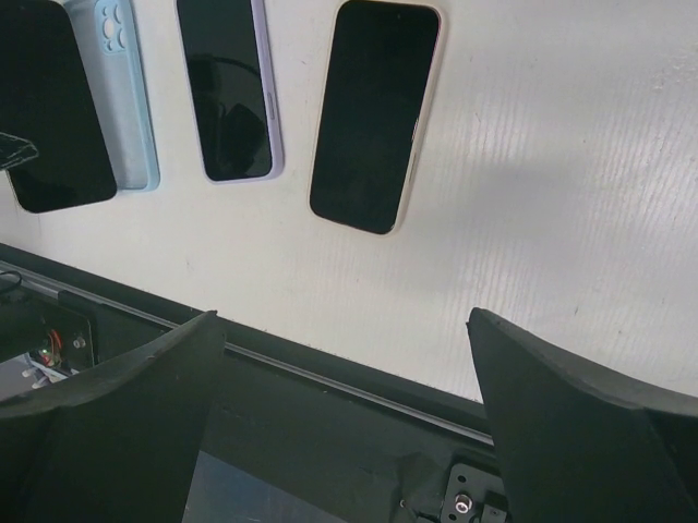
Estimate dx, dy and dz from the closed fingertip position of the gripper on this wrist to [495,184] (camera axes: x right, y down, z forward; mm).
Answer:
(97, -70, 126)

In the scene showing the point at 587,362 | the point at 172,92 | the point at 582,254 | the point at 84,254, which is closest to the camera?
the point at 587,362

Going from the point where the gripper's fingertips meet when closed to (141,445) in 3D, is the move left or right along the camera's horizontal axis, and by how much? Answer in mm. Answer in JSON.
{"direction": "left", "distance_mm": 43}

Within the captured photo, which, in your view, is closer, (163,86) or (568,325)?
(568,325)

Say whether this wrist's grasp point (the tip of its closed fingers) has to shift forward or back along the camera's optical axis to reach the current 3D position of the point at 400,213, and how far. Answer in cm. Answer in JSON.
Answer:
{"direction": "forward", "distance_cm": 15.2}

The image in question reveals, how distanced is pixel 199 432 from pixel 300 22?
0.946 feet

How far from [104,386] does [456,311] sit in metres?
0.262

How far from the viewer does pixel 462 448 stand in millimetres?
331

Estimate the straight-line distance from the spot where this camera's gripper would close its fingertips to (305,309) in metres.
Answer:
0.216

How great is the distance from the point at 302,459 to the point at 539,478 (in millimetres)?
345

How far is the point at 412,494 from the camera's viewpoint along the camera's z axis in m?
0.355

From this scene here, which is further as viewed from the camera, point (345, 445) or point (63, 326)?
point (63, 326)

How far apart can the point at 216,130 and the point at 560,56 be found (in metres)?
0.250

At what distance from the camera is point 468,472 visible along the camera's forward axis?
331 mm

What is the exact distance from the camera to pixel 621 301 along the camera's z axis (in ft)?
0.871

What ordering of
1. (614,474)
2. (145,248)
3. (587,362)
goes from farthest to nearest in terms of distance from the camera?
(145,248) → (587,362) → (614,474)

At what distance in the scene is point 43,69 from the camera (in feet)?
1.187

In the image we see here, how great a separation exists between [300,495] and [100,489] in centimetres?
38.6

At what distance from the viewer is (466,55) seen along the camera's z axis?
0.867 ft

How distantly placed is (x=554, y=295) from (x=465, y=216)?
0.080m

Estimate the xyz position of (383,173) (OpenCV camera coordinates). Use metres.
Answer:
(0.024, -0.064, 0.295)

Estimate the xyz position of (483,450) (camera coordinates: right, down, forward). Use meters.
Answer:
(0.105, 0.145, 0.325)

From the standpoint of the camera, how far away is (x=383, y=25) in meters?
0.271

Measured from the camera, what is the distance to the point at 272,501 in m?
0.434

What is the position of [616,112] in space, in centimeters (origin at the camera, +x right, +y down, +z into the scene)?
(15.5, -8.8, 24.2)

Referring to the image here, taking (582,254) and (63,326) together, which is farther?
(63,326)

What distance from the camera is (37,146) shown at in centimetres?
35.2
